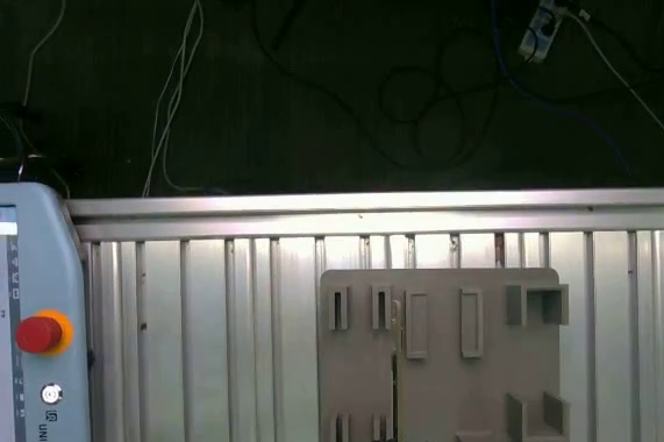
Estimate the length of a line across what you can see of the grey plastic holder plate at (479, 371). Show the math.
True size ≈ 20.8 cm
Edge pixels: (320, 384), (558, 383)
Apparent size = √((558 - 320)² + (384 - 383)²) = 238 px
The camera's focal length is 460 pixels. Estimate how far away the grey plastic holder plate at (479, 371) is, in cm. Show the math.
Distance from the camera = focal length × true size / apparent size = 460 × 20.8 / 238 = 40.2 cm
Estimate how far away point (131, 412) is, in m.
0.41
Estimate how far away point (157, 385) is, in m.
0.41
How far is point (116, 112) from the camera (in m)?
1.23
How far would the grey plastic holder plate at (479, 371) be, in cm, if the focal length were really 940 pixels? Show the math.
Distance from the camera = focal length × true size / apparent size = 940 × 20.8 / 238 = 82.2 cm
